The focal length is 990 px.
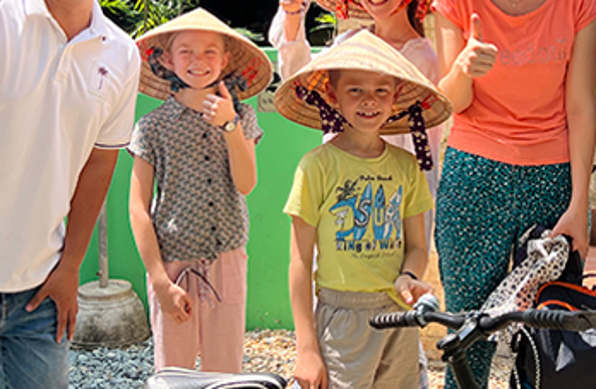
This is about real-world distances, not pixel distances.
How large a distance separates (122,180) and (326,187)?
2528mm

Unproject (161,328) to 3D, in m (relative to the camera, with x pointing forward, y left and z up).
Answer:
(3.02, 0.41, -0.40)

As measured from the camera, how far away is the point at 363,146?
2.70m

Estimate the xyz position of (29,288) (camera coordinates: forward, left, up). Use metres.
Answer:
(2.49, 0.66, -0.23)

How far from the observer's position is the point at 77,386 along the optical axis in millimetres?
4415

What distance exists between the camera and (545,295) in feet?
8.34

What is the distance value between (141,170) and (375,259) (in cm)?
80

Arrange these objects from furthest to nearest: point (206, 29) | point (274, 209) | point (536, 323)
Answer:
point (274, 209) > point (206, 29) > point (536, 323)

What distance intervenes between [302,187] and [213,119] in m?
0.36

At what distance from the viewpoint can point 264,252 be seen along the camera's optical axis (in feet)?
16.2

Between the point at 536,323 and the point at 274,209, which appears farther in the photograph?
the point at 274,209

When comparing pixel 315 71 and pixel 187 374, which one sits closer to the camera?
pixel 187 374

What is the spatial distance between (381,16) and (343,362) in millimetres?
1127

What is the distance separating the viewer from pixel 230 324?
3.11 metres

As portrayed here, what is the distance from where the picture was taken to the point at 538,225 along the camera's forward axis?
2.67 meters

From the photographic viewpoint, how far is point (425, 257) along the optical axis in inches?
106

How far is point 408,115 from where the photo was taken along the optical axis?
279cm

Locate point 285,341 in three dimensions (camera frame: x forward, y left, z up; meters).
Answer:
(4.87, 0.06, -0.72)

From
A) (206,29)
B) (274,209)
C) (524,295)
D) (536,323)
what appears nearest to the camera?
(536,323)

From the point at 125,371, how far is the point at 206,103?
216 centimetres

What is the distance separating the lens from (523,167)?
8.76 ft

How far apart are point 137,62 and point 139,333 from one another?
2.50 m

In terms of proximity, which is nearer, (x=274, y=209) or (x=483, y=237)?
(x=483, y=237)
